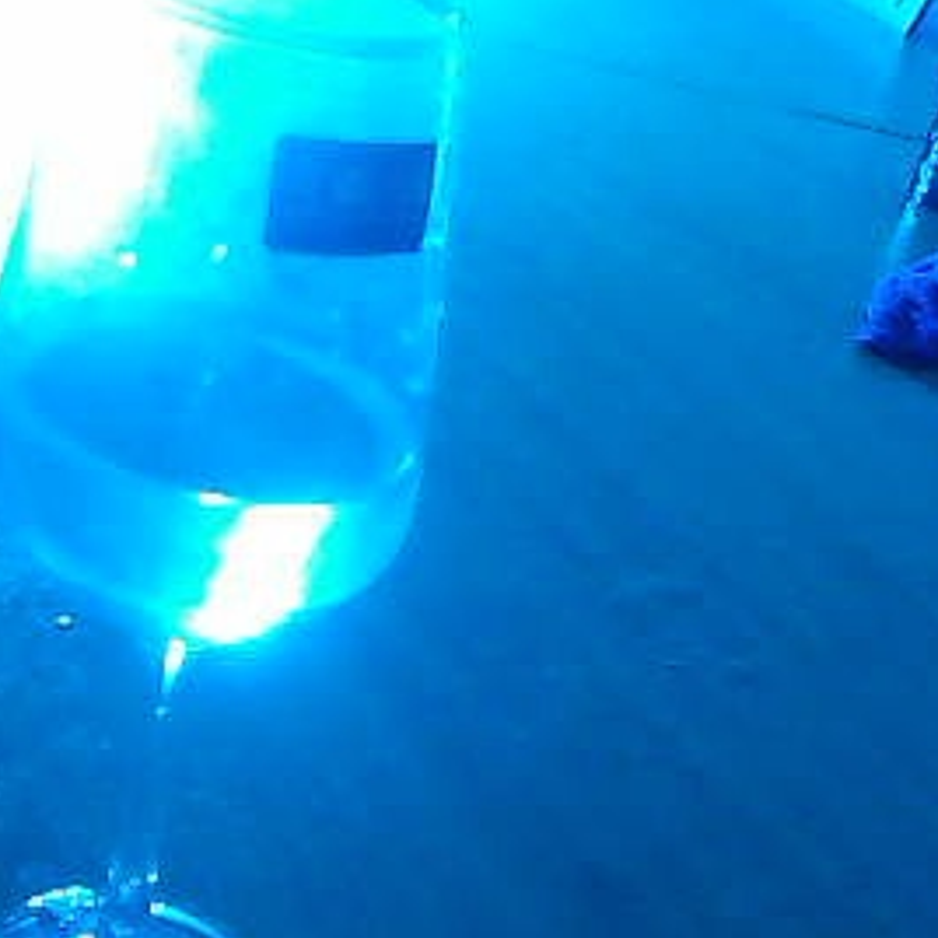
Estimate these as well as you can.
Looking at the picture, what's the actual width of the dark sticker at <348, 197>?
About 1.5 centimetres.
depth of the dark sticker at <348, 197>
About 22.0 centimetres.
